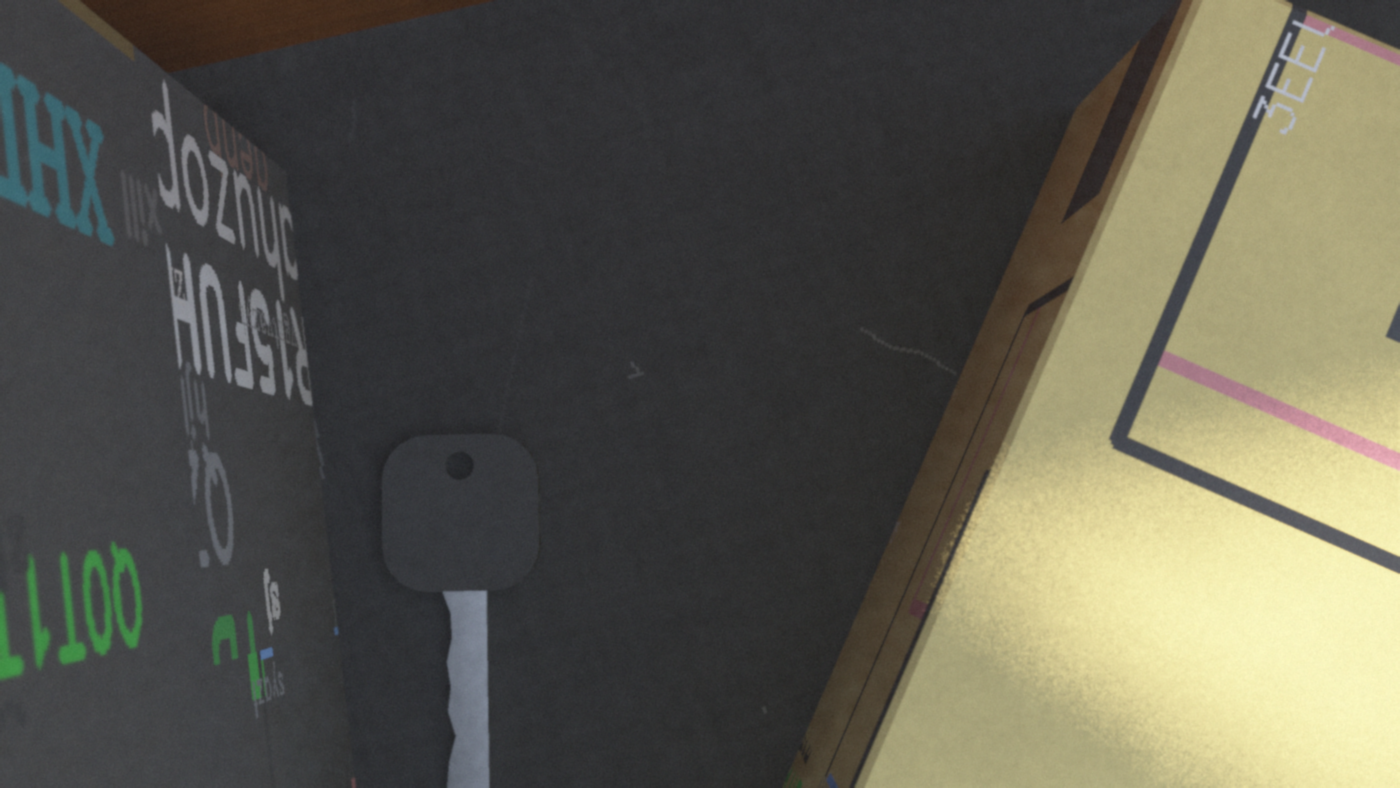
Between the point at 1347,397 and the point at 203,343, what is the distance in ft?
0.408

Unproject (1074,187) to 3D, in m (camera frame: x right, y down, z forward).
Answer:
(0.046, -0.026, 0.213)

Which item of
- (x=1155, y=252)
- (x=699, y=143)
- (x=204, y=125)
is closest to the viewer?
(x=1155, y=252)

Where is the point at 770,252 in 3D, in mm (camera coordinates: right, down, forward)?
(10, -20, 248)

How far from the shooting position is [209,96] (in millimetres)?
250

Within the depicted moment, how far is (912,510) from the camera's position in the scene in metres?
0.233

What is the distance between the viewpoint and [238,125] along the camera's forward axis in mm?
250

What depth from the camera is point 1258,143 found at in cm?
18.3

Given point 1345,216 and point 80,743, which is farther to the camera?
point 1345,216

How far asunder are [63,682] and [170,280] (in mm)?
57

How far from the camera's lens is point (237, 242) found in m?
0.215

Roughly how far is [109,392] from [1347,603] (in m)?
0.125

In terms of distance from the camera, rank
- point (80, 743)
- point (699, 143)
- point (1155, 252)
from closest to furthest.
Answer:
point (80, 743) → point (1155, 252) → point (699, 143)

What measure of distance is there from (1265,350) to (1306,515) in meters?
0.018

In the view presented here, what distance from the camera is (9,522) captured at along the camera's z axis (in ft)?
0.436

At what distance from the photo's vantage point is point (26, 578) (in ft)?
0.442

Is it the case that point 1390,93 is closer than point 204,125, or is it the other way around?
point 1390,93

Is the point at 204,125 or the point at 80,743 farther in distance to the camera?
the point at 204,125

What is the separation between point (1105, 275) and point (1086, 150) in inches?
1.60

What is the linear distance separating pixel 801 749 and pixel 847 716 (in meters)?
0.034

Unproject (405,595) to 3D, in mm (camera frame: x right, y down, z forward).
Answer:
(-42, 29, 245)

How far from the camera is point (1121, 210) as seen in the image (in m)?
0.182

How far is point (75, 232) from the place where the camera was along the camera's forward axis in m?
0.156
